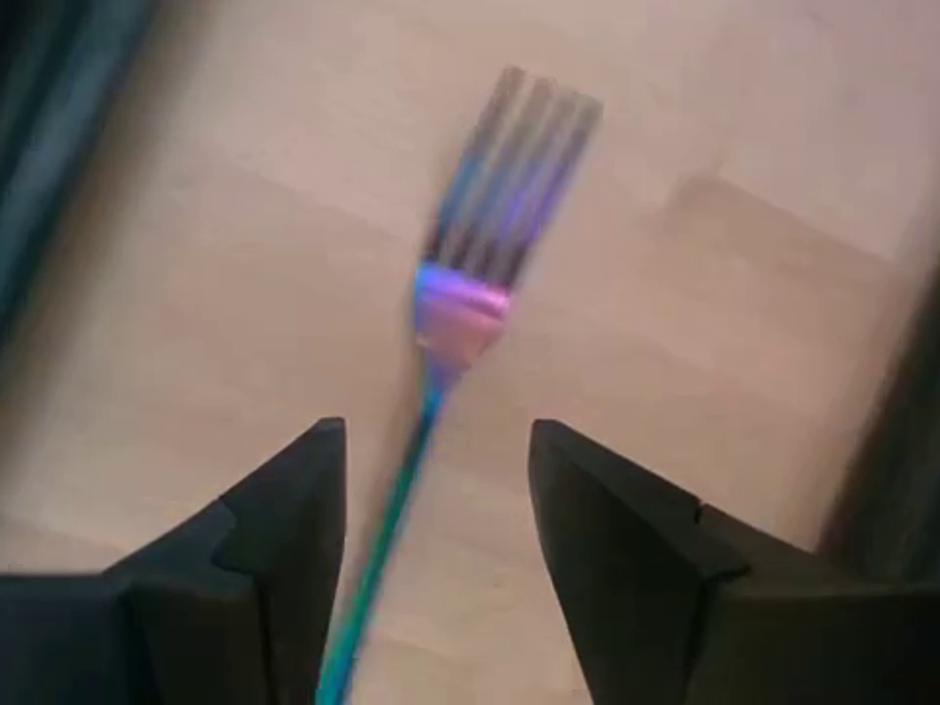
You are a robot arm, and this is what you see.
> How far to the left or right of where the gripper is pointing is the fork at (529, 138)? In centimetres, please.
2.6 centimetres right
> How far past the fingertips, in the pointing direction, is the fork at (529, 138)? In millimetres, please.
69 millimetres
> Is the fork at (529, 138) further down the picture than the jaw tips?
no
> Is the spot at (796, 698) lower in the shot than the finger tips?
yes
